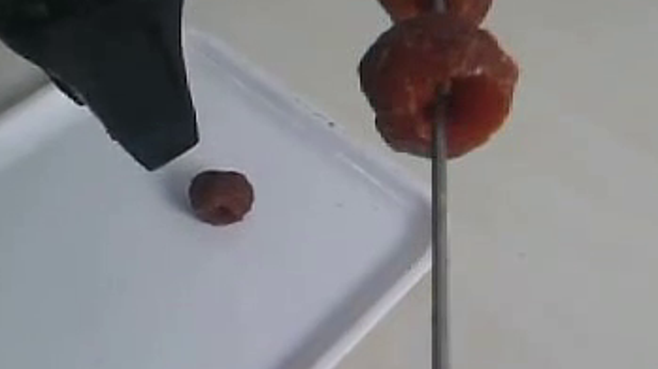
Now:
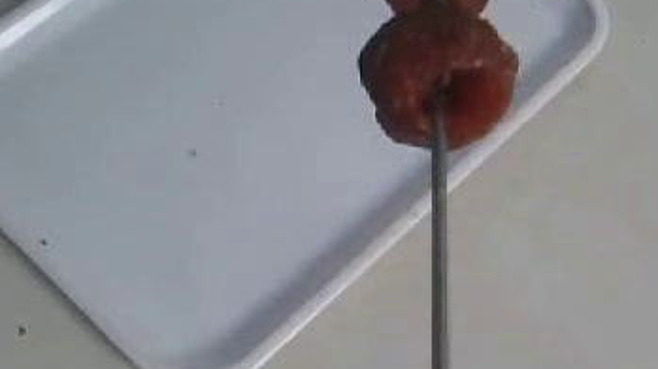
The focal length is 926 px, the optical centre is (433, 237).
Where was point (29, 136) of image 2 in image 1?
out of view
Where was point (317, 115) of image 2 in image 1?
[145, 336]
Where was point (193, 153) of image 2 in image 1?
out of view
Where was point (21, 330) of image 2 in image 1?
out of view
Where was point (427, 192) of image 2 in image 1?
out of view
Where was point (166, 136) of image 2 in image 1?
out of view
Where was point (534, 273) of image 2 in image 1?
out of view
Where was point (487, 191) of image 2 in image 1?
out of view
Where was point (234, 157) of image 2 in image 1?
out of view
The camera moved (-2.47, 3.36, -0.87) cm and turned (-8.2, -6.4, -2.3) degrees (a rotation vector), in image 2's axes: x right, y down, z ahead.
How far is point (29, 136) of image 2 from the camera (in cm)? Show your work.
Match in image 1: out of view, so can't triangulate
Depth ≈ 38.6 cm
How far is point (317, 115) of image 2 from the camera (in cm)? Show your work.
Match in image 1: (145, 336)
Lens distortion: small
With the camera's turn undone = (145, 336) rotated by (8.2, 6.4, 2.3) degrees = (255, 193)
Shift in y = 193 - 115 = 78 px
Pixels from centre = 193 - 237 = -44 px
Depth = (focal length · move down - pixels from centre · move ahead) / shift = (926 · 3.36 - (-44) · (-0.87)) / 78 = (3111.36 - 38.28) / 78 = 3073.08 / 78 = 39.4 cm
